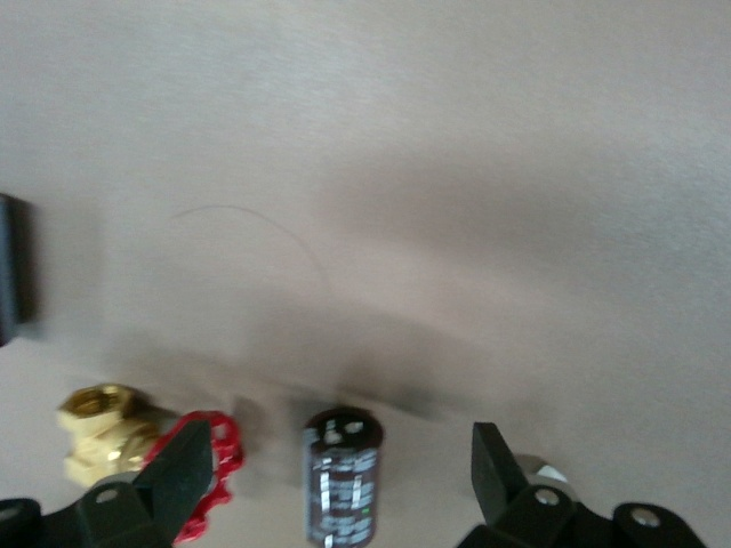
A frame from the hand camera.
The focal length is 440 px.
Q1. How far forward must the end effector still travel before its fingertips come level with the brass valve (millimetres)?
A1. 9 millimetres.

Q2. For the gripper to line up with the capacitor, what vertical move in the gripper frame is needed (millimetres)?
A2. Down 8 millimetres.

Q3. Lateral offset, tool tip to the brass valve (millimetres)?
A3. Left 94 millimetres.

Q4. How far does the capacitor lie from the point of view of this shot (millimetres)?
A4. 154 millimetres.

